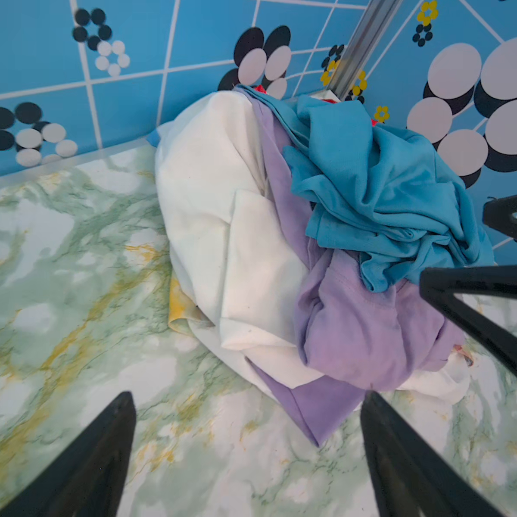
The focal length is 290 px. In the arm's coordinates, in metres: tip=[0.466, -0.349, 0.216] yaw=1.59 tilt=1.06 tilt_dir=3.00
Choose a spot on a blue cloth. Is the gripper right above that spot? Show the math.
Blue cloth: pixel (393, 207)
Going straight down, the gripper lands at: (179, 428)
Error right in the picture ≈ 0.155 m
Error up in the picture ≈ 0.154 m
Picture right, in the arm's axes = (cos(yaw), sin(yaw)) = (cos(1.59), sin(1.59)) = (-0.019, 1.000)
Picture up, in the arm's axes = (-sin(yaw), cos(yaw)) = (-1.000, -0.019)
Move = error right × picture right + error up × picture up = 0.155 × (-0.019, 1.000) + 0.154 × (-1.000, -0.019) = (-0.157, 0.152) m
Target = tip + move = (0.466, -0.349) + (-0.157, 0.152) = (0.309, -0.197) m
Distance to move = √((-0.157)² + 0.152²) = 0.219 m
Lined up (within 0.02 m)? 0.219 ≥ 0.02, so no
